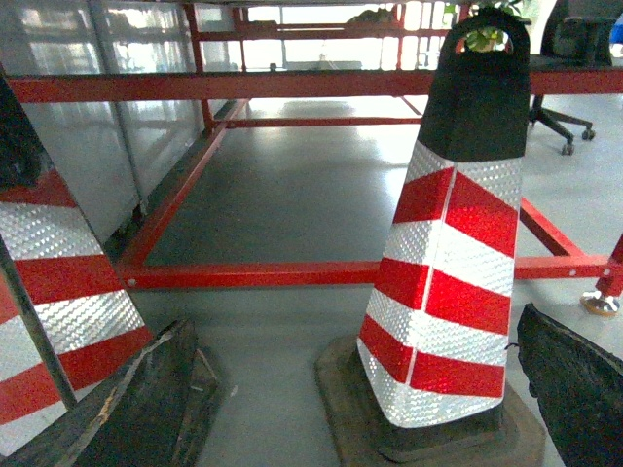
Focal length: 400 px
[request] Of the spot at pixel (469,320) and the spot at pixel (302,364), which sits deeper in the scene?
[reply] the spot at pixel (302,364)
[request] I need the actual distance from the spot at pixel (120,353) to the spot at pixel (602,304), not the on-screen one.
[reply] around 42.0 inches
[request] Along the viewing direction, how far away is the spot at pixel (120,353)?
[reply] around 21.2 inches
